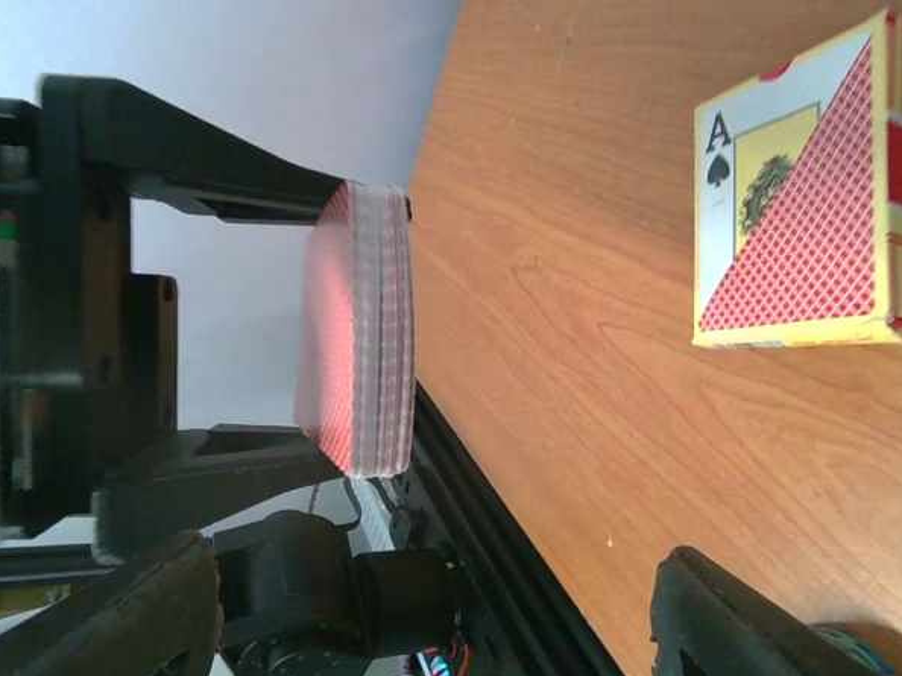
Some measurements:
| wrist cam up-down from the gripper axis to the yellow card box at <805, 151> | 52 mm up |
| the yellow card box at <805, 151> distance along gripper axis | 125 mm |
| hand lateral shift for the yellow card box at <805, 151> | 113 mm right |
